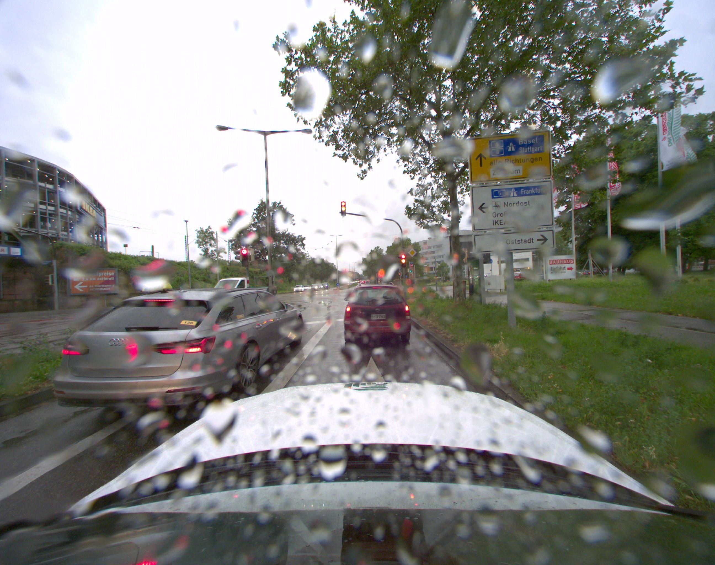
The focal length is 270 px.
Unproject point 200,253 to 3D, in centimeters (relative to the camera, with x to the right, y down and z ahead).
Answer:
(-2815, -462, 4661)

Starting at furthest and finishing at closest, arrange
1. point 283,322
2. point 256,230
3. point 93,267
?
1. point 256,230
2. point 93,267
3. point 283,322

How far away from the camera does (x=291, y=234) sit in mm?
64270

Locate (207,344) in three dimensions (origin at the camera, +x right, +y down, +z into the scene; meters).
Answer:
(-1.75, 0.71, 3.01)

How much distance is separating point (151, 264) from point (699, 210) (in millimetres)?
48772

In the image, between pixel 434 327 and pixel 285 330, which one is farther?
pixel 434 327

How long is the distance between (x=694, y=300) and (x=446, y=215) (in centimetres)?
1019

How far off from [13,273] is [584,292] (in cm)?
4765

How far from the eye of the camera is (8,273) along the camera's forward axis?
1030 inches

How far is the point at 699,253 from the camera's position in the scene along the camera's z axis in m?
8.02

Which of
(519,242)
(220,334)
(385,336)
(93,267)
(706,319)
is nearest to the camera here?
(220,334)

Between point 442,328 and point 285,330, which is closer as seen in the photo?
point 285,330

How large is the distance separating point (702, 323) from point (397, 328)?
7882mm

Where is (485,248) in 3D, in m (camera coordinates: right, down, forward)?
(3.13, -0.80, 6.78)

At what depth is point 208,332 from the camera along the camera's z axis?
3.10 meters

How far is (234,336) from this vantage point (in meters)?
3.37

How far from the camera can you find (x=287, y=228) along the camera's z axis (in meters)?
68.6

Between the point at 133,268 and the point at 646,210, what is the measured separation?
196ft

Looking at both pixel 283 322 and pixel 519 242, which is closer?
pixel 283 322

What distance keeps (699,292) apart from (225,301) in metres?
18.0

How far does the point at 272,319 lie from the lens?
16.0 feet

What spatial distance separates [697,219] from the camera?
7.71m

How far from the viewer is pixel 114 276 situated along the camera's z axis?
30.3 meters
